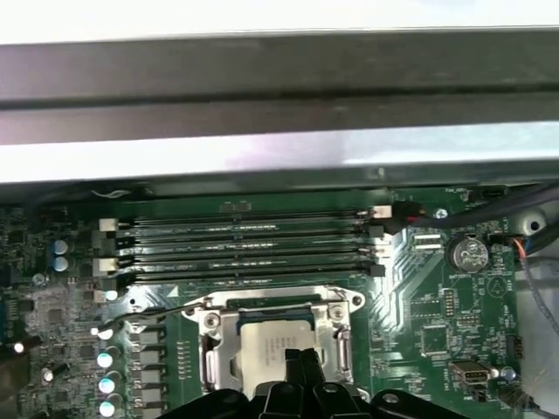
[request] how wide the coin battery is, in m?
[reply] 0.023 meters
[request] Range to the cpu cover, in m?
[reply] 0.193 meters
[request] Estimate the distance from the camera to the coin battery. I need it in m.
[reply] 0.195 meters
